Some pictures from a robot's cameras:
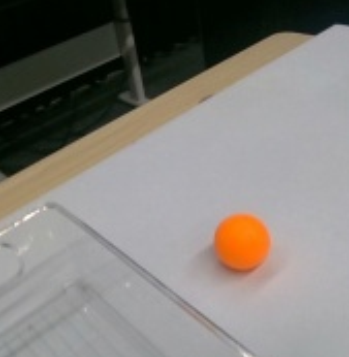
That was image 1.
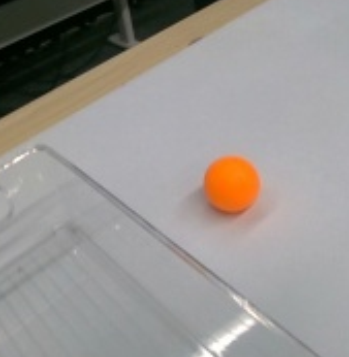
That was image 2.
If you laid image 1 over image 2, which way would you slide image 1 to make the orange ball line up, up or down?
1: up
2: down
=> 1
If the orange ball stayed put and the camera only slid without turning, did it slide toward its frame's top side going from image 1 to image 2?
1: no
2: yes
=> 1
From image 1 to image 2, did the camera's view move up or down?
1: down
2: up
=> 1
